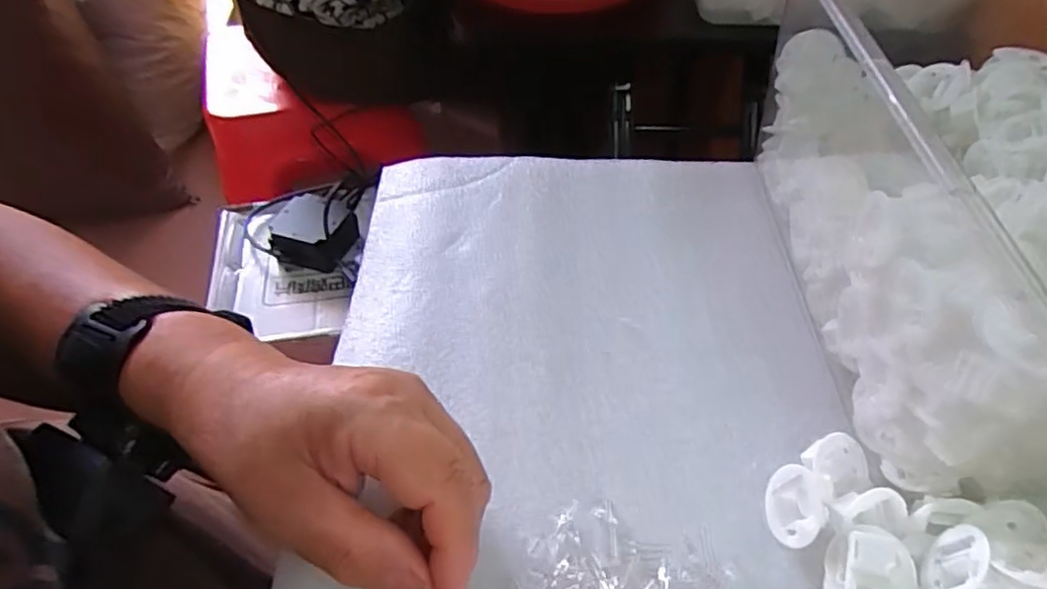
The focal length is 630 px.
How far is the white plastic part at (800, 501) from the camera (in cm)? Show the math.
Opposite edges: (796, 463), (796, 550)
True size ≈ 3.7 cm
Size in the image = 550 - 463 = 87 px
Distance = focal length · true size / size in the image = 630 · 3.7 / 87 = 26.8 cm
